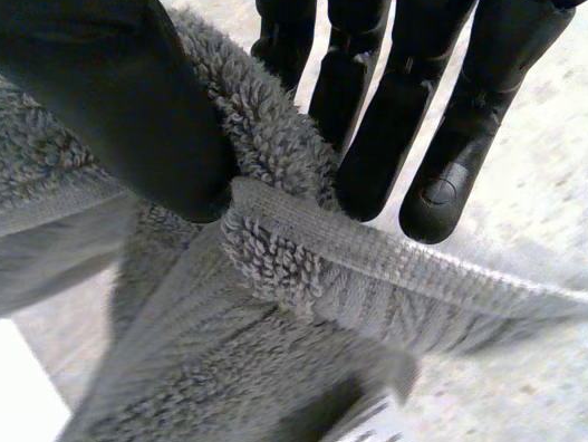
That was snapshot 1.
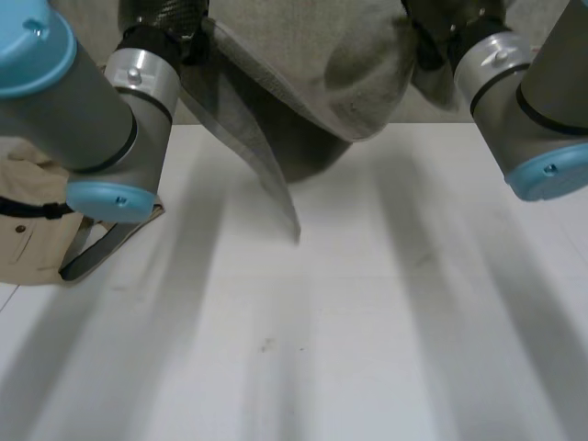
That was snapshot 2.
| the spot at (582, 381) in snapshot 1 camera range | 0.479 m |
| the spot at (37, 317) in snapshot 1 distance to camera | 0.598 m |
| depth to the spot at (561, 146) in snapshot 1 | 0.541 m |
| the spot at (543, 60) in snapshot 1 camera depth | 0.570 m |
